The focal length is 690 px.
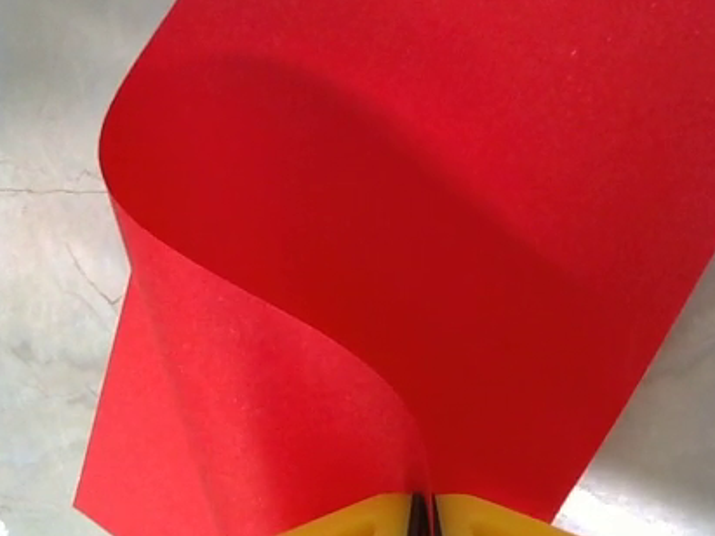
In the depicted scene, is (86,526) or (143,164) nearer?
(143,164)

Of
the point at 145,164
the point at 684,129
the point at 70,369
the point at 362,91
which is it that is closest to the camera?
the point at 684,129

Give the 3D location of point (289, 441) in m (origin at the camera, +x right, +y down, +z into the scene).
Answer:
(-0.012, 0.032, 0.127)

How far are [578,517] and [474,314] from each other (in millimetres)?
38

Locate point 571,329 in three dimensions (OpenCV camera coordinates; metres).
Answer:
(0.033, 0.009, 0.103)

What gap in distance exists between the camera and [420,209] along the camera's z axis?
0.361 feet

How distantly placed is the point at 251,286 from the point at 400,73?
48 millimetres

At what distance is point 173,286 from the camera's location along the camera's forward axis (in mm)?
136

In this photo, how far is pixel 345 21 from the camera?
110mm

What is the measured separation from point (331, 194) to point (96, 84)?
0.182 feet

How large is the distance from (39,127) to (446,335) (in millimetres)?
96

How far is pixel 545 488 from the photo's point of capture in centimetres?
10.9

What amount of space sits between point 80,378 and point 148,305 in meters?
0.029

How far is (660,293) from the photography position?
96 mm

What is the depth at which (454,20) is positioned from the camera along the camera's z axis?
102 mm

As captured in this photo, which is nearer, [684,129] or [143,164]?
[684,129]

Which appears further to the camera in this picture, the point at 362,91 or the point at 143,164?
the point at 143,164

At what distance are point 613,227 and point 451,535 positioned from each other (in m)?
0.050

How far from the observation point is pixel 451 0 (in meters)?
0.102

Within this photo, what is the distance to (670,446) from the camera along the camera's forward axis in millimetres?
100

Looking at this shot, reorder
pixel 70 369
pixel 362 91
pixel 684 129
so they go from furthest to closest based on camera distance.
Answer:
1. pixel 70 369
2. pixel 362 91
3. pixel 684 129

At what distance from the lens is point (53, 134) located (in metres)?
0.145

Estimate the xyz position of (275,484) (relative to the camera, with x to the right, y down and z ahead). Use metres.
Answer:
(-0.015, 0.041, 0.130)
